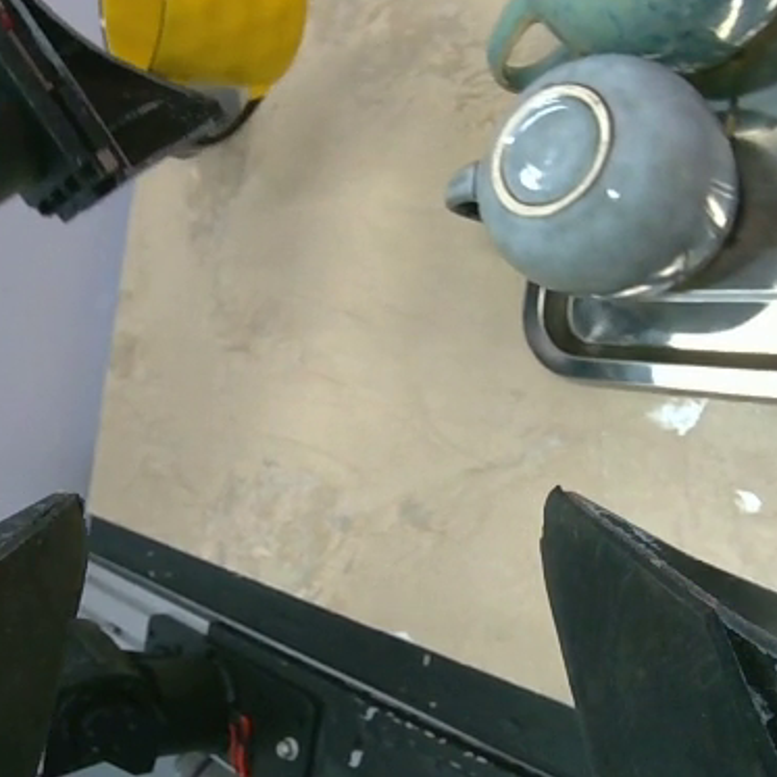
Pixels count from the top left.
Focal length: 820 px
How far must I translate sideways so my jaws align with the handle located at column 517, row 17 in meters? 0.090 right
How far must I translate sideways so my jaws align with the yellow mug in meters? 0.055 left
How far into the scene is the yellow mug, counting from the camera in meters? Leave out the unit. 0.391
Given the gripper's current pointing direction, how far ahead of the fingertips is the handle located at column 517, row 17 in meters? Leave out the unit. 0.288
